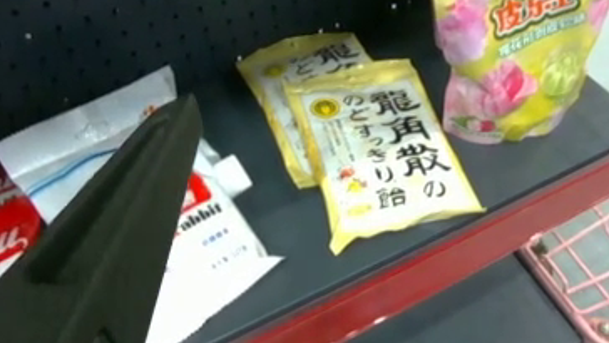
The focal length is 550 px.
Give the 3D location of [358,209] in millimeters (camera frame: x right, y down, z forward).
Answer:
(45, 32, 447)

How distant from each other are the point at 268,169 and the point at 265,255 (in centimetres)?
9.3

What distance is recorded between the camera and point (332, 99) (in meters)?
0.521

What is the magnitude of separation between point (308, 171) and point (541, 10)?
240 millimetres

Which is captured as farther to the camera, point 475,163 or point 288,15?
point 288,15

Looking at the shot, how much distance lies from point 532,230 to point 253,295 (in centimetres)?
25.5

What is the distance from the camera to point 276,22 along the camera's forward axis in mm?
589

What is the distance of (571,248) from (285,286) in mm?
689

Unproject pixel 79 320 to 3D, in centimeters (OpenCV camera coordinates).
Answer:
(-3.0, 2.0, 7.8)

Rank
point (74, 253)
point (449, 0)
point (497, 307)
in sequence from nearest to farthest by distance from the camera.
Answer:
1. point (74, 253)
2. point (449, 0)
3. point (497, 307)

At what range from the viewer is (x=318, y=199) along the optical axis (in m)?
0.481

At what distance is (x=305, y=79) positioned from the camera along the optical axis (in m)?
0.550

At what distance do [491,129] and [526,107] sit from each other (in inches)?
1.47

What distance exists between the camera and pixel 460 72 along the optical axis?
457 millimetres

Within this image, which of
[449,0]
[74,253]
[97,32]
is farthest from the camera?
[97,32]

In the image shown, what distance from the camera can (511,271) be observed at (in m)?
0.849

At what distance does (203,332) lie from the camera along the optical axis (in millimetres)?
420

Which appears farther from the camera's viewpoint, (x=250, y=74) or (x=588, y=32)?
(x=250, y=74)

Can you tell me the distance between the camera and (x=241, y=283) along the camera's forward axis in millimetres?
431

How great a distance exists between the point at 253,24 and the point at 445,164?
25.5cm

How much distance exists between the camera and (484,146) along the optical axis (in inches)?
19.70

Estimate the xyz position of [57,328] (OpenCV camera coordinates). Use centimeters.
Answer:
(-3.1, 2.0, 7.5)

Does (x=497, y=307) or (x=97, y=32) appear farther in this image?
(x=497, y=307)
